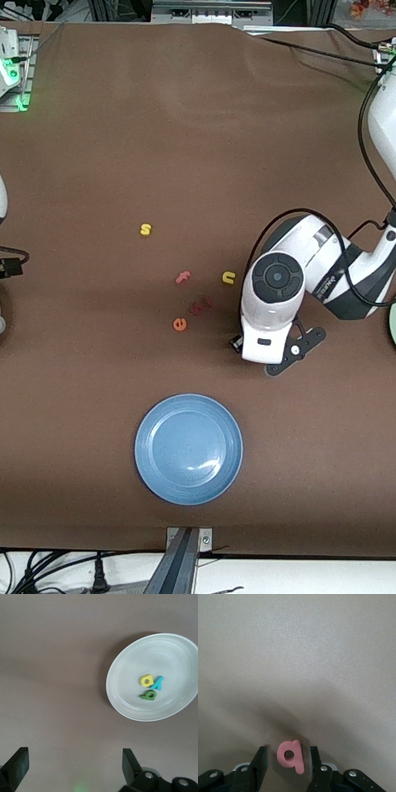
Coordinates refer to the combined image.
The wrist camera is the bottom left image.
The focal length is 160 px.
How far away from the fingertips is the beige plate seen at [178, 647]?
[a] 2.01 meters
[b] 0.54 meters
[c] 0.28 meters
[d] 1.04 meters
[c] 0.28 meters
